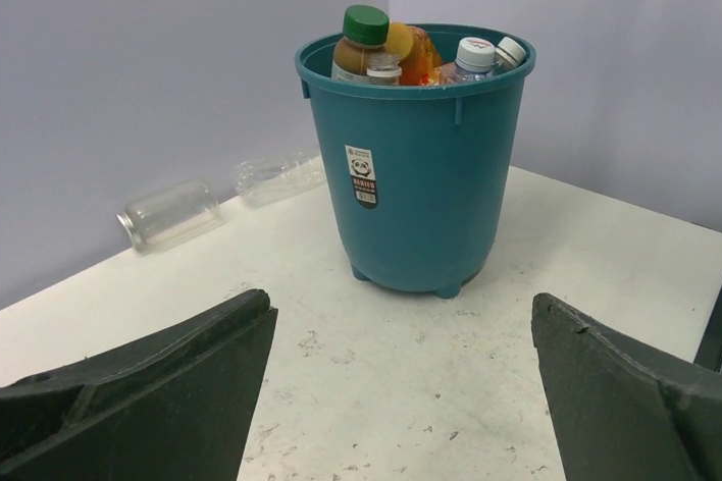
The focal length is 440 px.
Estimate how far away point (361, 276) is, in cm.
57.8
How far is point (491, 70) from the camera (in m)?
0.388
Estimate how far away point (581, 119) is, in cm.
76.1
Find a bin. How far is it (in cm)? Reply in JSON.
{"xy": [415, 142], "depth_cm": 38.5}
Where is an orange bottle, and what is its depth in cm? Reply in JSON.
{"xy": [409, 43], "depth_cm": 39.9}
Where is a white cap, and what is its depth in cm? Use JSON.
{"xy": [475, 53], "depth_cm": 37.2}
